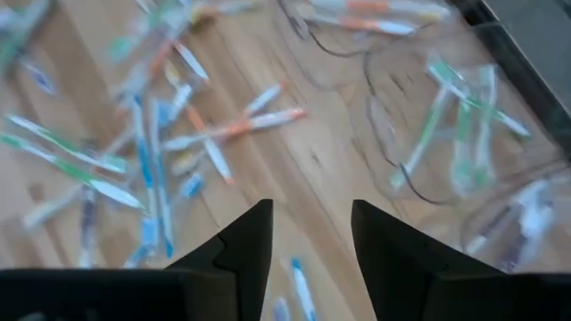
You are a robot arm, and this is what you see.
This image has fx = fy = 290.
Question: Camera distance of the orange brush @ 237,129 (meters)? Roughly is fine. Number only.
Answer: 0.36

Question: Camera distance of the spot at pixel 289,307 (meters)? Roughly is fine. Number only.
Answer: 0.34

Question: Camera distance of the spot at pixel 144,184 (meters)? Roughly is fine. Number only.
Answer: 0.34

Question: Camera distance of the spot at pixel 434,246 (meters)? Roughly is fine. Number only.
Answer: 0.07

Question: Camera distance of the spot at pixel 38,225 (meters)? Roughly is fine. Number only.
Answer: 0.34

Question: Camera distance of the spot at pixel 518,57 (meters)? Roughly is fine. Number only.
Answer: 0.40

